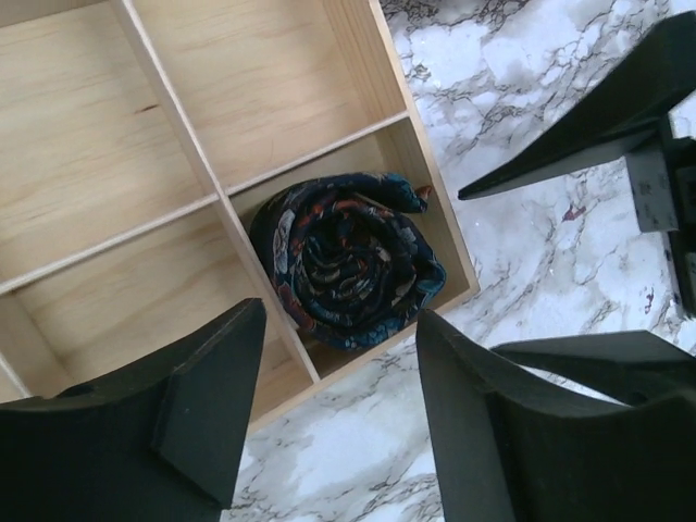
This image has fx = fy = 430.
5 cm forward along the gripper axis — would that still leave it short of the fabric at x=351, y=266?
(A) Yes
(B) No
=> (A) Yes
